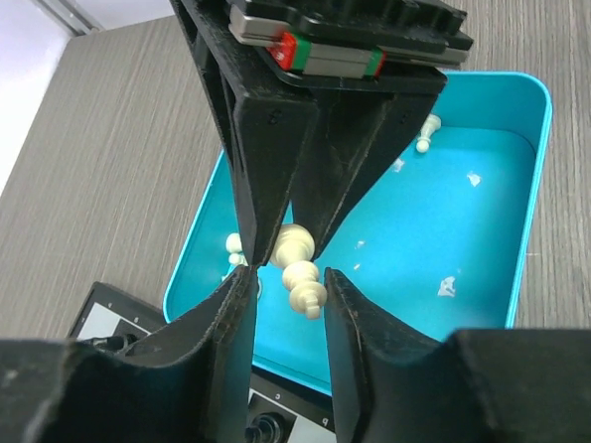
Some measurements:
distance from camera to the blue tray at pixel (457,217): 0.24 m
range to point (161,191): 0.35 m
greater camera distance (point (274,100), point (137,27)): point (137,27)
point (244,357) distance from lens: 0.10 m
deeper of point (196,337) and point (284,387): point (284,387)
distance from camera to point (304,217): 0.16 m
true distance point (274,100) to the blue tray at pixel (457,217): 0.18 m
